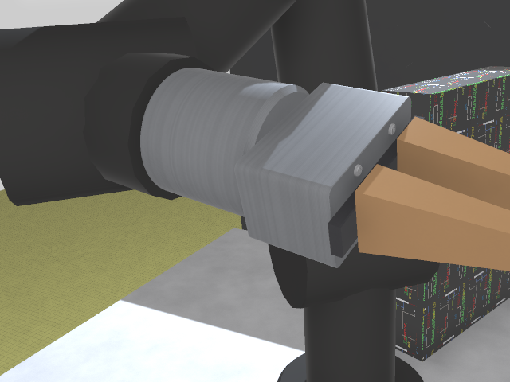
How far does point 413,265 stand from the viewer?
45.0 centimetres

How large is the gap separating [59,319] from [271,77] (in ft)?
6.866

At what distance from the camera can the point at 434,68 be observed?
2.633 feet

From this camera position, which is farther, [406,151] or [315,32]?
[315,32]

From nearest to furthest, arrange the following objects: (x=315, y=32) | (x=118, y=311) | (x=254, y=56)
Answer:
(x=315, y=32) < (x=118, y=311) < (x=254, y=56)

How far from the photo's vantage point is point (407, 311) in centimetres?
61.0

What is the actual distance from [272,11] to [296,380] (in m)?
0.339

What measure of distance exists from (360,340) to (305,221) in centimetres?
26.6

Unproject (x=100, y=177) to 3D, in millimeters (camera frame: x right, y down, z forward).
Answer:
(-90, -8, 329)

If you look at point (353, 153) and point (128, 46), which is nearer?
point (353, 153)

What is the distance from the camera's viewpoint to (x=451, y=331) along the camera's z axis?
641 mm

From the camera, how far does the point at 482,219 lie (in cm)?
21.0

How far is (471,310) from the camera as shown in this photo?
26.11 inches

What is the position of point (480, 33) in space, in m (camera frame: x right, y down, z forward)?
(0.302, -0.211, 0.759)

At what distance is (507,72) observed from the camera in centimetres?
62.8

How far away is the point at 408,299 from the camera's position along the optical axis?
605mm

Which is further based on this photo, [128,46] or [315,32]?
[315,32]

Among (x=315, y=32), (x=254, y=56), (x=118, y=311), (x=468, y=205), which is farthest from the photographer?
(x=254, y=56)

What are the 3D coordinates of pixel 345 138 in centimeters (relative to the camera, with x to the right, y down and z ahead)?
(3.9, -2.3, 24.7)

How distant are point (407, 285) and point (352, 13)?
0.743ft

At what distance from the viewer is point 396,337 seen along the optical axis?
2.073 feet

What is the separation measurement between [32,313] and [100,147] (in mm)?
2674

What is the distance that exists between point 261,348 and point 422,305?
19.0 centimetres
